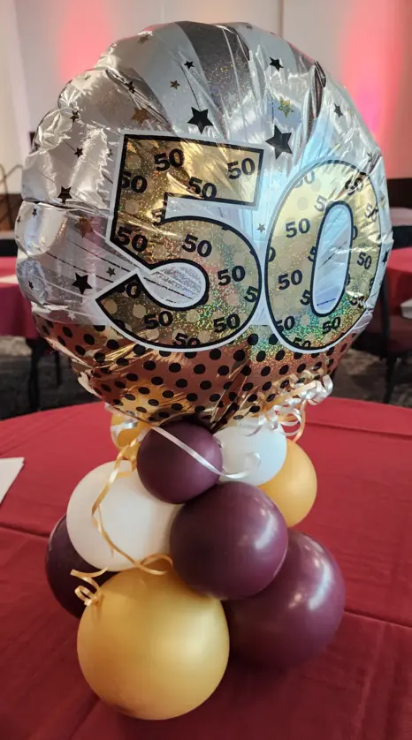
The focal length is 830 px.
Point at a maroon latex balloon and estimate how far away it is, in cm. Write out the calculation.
Position in the image: (290, 609)
Edge pixels: (251, 660), (331, 555)
Span in the image = √((331 − 251)² + (660 − 555)²) = 132 px
Actual span ≈ 14.5 cm
Depth = focal length × actual span / span in the image = 830 × 14.5 / 132 = 91.2 cm
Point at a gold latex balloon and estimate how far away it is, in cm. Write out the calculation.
Position in the image: (153, 645)
Edge pixels: (84, 611), (220, 678)
Span in the image = √((220 − 84)² + (678 − 611)²) = 152 px
Actual span ≈ 15.5 cm
Depth = focal length × actual span / span in the image = 830 × 15.5 / 152 = 84.6 cm
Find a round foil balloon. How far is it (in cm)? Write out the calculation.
Position in the image: (201, 223)
Edge pixels: (169, 418), (232, 26)
Span in the image = √((232 − 169)² + (418 − 26)²) = 397 px
Actual span ≈ 39.4 cm
Depth = focal length × actual span / span in the image = 830 × 39.4 / 397 = 82.4 cm
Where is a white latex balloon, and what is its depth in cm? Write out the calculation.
Position in the image: (118, 519)
Edge pixels: (69, 502), (168, 537)
Span in the image = √((168 − 69)² + (537 − 502)²) = 105 px
Actual span ≈ 11.4 cm
Depth = focal length × actual span / span in the image = 830 × 11.4 / 105 = 90.1 cm
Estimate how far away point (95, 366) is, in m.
0.87
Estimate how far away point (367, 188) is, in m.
0.89
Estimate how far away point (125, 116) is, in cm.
79.3
